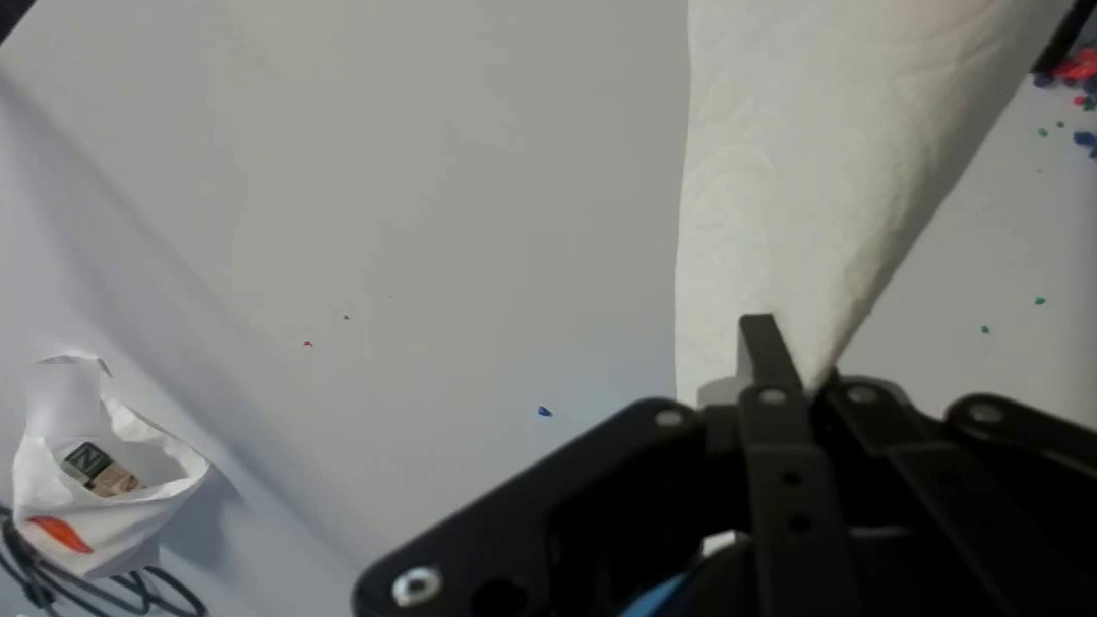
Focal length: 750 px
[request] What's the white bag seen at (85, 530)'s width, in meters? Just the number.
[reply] 0.169
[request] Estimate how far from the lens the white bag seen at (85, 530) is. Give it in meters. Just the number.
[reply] 0.716
